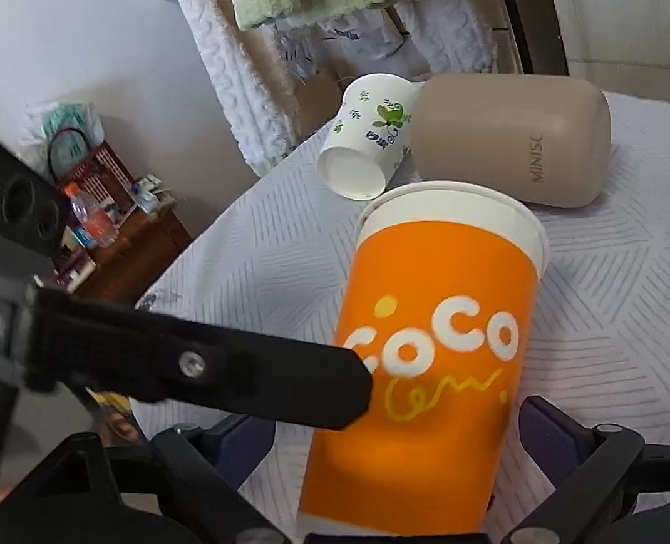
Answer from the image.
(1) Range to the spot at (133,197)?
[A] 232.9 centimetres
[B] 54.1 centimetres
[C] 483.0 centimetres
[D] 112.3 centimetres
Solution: [D] 112.3 centimetres
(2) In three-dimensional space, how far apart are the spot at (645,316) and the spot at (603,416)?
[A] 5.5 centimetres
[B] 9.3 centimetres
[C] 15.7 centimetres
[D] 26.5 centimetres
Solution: [A] 5.5 centimetres
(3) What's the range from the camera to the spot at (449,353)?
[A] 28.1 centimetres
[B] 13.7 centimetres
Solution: [B] 13.7 centimetres
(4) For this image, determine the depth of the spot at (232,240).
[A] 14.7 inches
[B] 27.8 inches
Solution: [A] 14.7 inches
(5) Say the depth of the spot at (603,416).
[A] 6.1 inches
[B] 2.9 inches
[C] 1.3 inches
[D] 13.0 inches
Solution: [A] 6.1 inches
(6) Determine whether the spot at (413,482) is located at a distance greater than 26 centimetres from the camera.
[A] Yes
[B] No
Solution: [B] No
